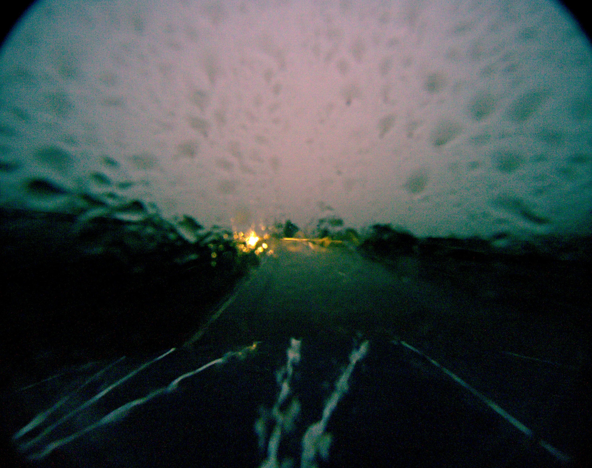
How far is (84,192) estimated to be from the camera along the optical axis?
27670mm

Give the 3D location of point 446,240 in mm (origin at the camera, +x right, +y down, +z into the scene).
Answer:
(6949, 177, 9680)

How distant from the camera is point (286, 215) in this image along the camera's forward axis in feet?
9.70

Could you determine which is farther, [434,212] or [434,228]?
[434,228]

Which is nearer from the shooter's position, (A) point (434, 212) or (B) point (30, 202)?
(A) point (434, 212)

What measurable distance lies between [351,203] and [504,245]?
7694 mm

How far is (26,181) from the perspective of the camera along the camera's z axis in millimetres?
22536

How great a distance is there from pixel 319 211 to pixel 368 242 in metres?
16.7

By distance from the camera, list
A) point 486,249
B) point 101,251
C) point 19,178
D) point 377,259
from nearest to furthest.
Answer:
point 101,251 → point 486,249 → point 377,259 → point 19,178

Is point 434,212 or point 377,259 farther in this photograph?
point 377,259

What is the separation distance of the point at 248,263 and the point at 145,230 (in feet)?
22.3

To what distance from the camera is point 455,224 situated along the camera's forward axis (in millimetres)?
2310

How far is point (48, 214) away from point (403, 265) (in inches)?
1556

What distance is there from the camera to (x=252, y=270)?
33.0 ft

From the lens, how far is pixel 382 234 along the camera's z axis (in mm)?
26184

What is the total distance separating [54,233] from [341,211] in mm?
4764

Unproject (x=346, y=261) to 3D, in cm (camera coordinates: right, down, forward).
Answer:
(278, 143, 1175)

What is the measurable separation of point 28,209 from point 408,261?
132 feet

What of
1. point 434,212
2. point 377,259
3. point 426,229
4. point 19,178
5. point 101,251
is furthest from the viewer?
point 19,178

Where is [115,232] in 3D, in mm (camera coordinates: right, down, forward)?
(-4133, -92, 4732)

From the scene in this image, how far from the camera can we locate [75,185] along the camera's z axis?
26.7 m

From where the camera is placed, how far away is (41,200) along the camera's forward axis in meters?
25.0

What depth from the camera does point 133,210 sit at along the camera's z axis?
4425 cm
